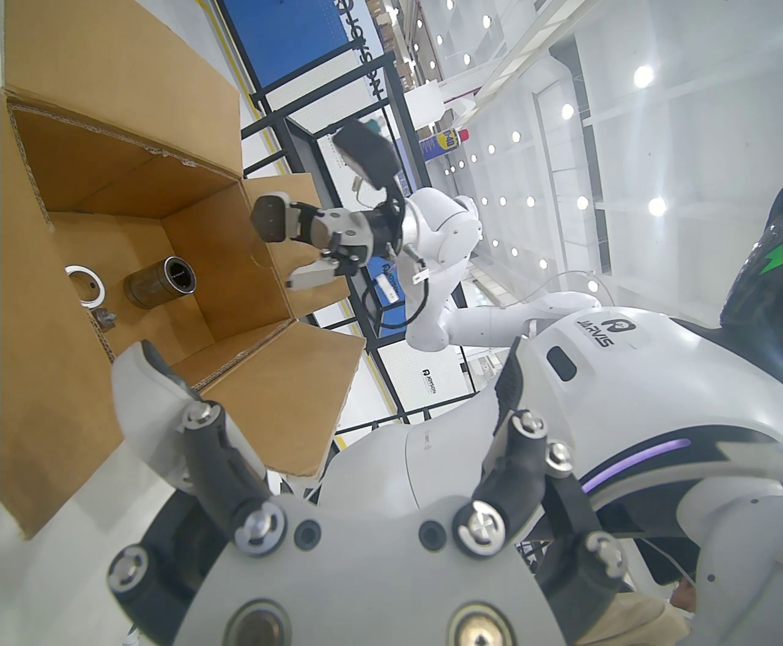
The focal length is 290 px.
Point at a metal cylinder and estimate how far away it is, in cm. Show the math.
Location: (169, 279)
Edge pixels: (126, 295), (192, 270)
Apparent size = √((192 - 126)² + (295 - 270)²) = 71 px
True size ≈ 8.5 cm
Depth = focal length · true size / apparent size = 290 · 8.5 / 71 = 34.7 cm
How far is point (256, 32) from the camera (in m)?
2.46
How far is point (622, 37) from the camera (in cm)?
300.7
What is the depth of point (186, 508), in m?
0.07
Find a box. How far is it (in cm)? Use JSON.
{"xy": [123, 153], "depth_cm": 26.7}
